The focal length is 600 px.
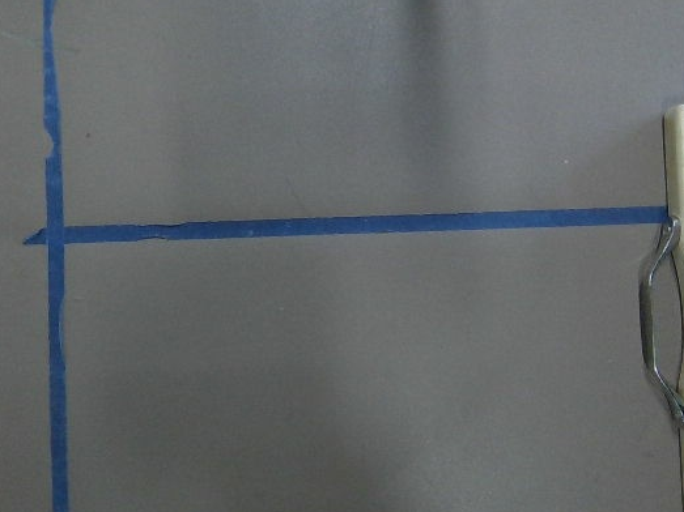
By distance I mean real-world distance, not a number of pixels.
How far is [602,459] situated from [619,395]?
0.04 m

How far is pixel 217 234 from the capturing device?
35.5 cm

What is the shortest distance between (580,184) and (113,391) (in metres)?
0.30

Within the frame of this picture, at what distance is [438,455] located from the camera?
347 mm

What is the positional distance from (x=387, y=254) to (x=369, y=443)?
0.11m

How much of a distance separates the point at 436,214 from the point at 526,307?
0.246 feet

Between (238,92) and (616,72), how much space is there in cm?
22.0

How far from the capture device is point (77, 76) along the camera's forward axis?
360mm

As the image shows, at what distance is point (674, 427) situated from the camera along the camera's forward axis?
13.37 inches

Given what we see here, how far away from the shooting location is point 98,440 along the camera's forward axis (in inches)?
14.06

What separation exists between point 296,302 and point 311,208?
5.5 cm

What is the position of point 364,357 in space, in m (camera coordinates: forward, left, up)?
(0.350, -0.013, -0.059)

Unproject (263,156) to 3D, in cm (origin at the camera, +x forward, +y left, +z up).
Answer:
(35.4, 4.5, 5.8)

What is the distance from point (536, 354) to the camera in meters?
0.34

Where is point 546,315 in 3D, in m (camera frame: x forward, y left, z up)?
(0.345, -0.118, -0.034)

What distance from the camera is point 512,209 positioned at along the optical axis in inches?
13.64

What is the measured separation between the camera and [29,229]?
361mm

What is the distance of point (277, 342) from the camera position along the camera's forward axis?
13.88 inches
